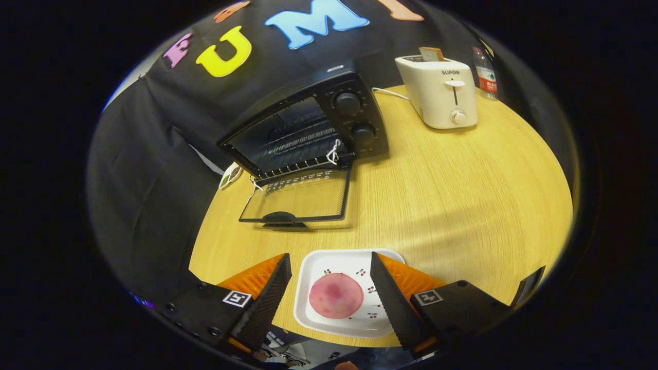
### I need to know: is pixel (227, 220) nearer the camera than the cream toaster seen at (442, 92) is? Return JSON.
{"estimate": false}

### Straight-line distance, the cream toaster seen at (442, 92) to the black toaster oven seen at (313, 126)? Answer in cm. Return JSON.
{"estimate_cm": 33.6}

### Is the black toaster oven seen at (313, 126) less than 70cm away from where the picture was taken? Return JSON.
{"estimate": true}

